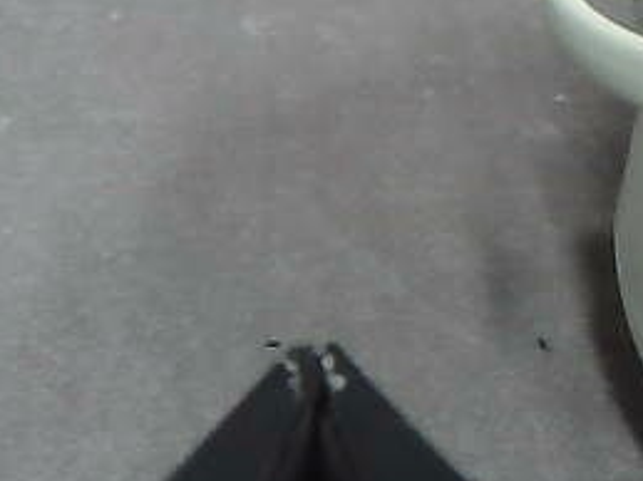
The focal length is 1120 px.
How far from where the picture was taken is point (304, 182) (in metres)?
0.375

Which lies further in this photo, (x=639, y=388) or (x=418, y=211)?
(x=418, y=211)

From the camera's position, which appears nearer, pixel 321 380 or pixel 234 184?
pixel 321 380

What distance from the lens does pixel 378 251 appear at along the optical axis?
13.60 inches

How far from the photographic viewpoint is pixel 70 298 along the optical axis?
1.083 ft

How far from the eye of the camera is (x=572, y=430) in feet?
0.946

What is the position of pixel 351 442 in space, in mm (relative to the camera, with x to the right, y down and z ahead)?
(3, 19, 105)

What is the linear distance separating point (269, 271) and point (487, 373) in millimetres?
74

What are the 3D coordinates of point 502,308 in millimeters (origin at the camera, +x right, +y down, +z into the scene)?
(52, 19, 324)

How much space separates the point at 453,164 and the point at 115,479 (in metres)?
0.164

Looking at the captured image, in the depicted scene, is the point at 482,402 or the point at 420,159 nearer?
the point at 482,402

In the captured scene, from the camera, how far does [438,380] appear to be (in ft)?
0.991

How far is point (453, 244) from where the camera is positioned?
0.348 meters

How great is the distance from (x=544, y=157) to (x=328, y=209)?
0.079 meters

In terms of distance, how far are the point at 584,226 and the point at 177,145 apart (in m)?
0.142

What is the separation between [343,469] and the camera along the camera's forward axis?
100mm

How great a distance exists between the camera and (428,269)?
0.339 m

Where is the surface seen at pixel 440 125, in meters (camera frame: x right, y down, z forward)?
(0.043, -0.041, 0.402)

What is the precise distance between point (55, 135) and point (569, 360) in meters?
0.200

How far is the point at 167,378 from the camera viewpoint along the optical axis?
30.4cm

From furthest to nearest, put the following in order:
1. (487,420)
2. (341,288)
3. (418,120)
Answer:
1. (418,120)
2. (341,288)
3. (487,420)

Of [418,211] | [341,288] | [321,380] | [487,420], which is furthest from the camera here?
[418,211]
